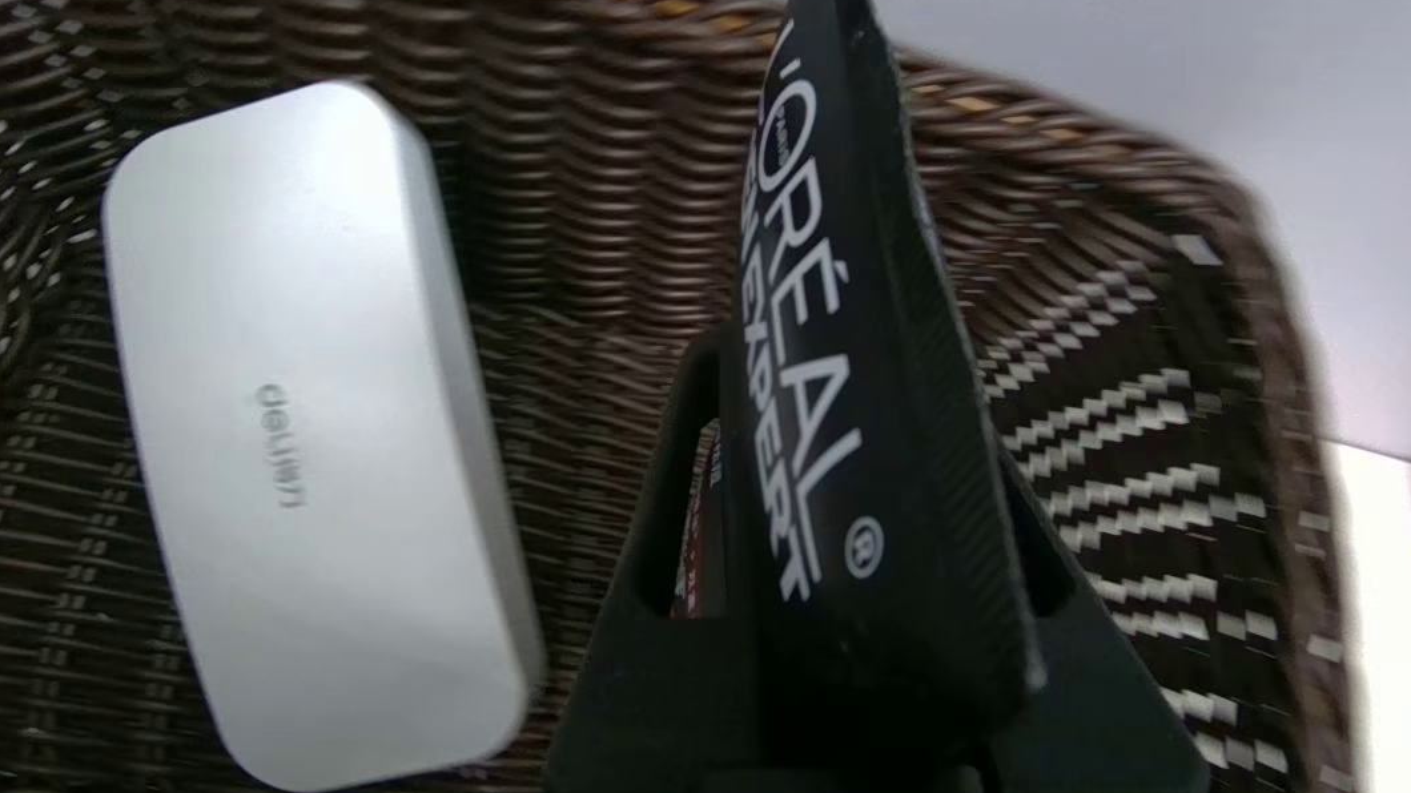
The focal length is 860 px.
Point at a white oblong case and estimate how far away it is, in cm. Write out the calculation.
Pixel: (304, 427)
Endpoints: (238, 107), (393, 778)
Span in the image = √((393 - 238)² + (778 - 107)²) = 689 px
Physical span ≈ 12.9 cm
Depth = focal length · physical span / span in the image = 860 · 12.9 / 689 = 16.1 cm
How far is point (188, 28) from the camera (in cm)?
17.3
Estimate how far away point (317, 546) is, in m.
0.15
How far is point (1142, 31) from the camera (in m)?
0.17
